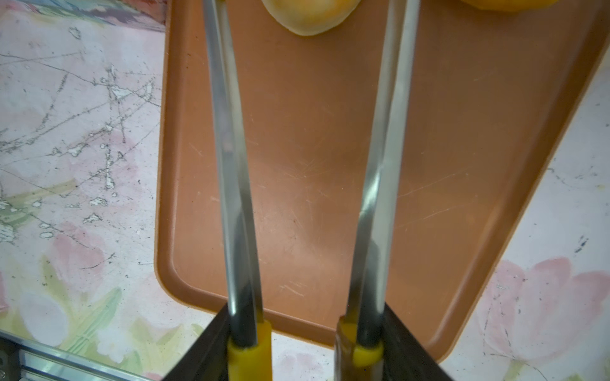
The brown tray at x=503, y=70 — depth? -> 142 mm
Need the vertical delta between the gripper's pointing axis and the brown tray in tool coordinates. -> Up: 89 mm
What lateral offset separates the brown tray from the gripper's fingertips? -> Right: 132 mm
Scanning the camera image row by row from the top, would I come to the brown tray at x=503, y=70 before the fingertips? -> Yes
